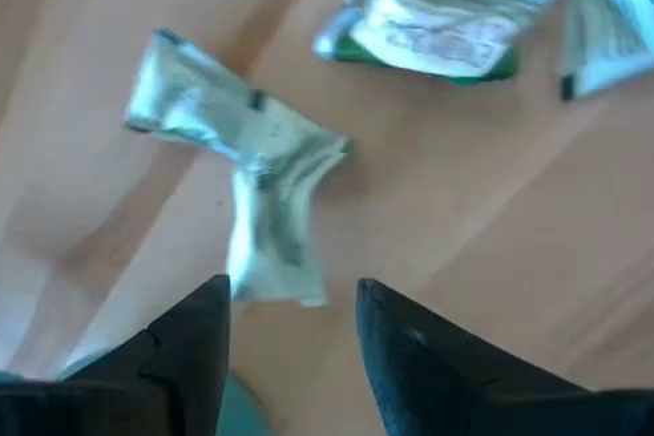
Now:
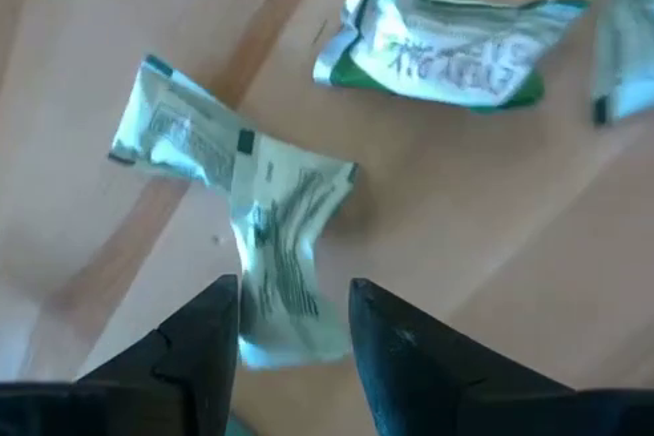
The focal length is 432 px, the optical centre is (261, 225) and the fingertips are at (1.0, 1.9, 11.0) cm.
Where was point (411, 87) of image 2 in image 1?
[403, 59]
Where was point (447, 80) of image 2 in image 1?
[435, 54]
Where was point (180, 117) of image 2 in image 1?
[191, 87]
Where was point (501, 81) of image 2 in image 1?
[483, 56]
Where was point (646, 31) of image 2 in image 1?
[608, 17]
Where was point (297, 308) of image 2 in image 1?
[287, 255]
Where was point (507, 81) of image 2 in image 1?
[487, 56]
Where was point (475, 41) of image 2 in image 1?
[460, 21]
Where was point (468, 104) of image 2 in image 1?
[453, 75]
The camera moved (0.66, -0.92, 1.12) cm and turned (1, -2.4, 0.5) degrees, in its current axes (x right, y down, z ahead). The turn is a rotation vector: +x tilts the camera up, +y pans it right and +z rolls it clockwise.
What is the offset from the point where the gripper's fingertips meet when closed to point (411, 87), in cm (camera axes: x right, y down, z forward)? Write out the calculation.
Match in image 1: (403, 59)
Lens distortion: small
Without the rotation = (403, 59) rotated by (-1, 2.4, -0.5) degrees = (421, 64)
Disparity in y = 64 − 87 = -23 px
Pixels from centre = 64 − 225 = -161 px
Depth = (focal length × move down − pixels from centre × move ahead) ÷ disparity = (432 × (-0.92) − (-161) × 1.12) ÷ (-23) = (-397.44 − (-180.32)) ÷ (-23) = -217.12 ÷ (-23) = 9.4 cm
Right of the camera = (x − centre x) × depth ÷ focal length = (411 − 261) × 9.4 ÷ 432 = 3.3 cm
Down from the camera = (y − centre y) × depth ÷ focal length = (87 − 225) × 9.4 ÷ 432 = -3.0 cm
Offset = (right, down, depth) − fingertips = (3.3, -3.0, 9.4) − (1.0, 1.9, 11.0) = (2.3, -4.9, -1.6) cm
If I closed now, would that point be between the fingertips? no
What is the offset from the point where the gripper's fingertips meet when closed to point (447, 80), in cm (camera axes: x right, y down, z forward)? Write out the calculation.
Match in image 1: (435, 54)
Lens distortion: small
Without the rotation = (435, 54) rotated by (-1, 2.4, -0.5) degrees = (454, 58)
Disparity in y = 58 − 80 = -22 px
Pixels from centre = 58 − 225 = -167 px
Depth = (focal length × move down − pixels from centre × move ahead) ÷ disparity = (432 × (-0.92) − (-167) × 1.12) ÷ (-22) = (-397.44 − (-187.04)) ÷ (-22) = -210.4 ÷ (-22) = 9.6 cm
Right of the camera = (x − centre x) × depth ÷ focal length = (447 − 261) × 9.6 ÷ 432 = 4.1 cm
Down from the camera = (y − centre y) × depth ÷ focal length = (80 − 225) × 9.6 ÷ 432 = -3.2 cm
Offset = (right, down, depth) − fingertips = (4.1, -3.2, 9.6) − (1.0, 1.9, 11.0) = (3.1, -5.1, -1.4) cm
If I closed now, would that point be between the fingertips? no
